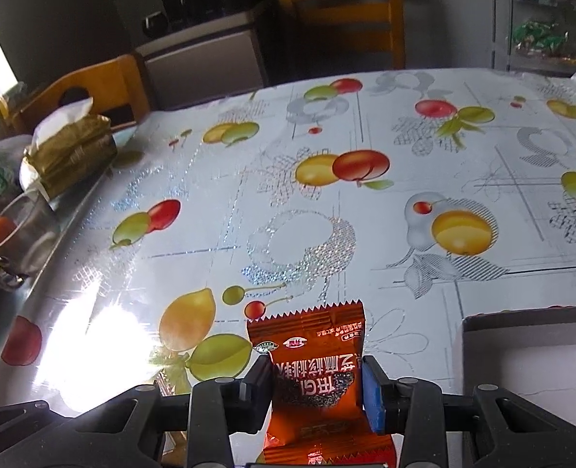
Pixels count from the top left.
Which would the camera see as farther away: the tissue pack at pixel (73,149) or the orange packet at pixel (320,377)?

the tissue pack

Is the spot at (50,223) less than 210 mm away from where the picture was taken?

nope

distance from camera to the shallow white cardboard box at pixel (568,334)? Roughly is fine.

around 184 mm

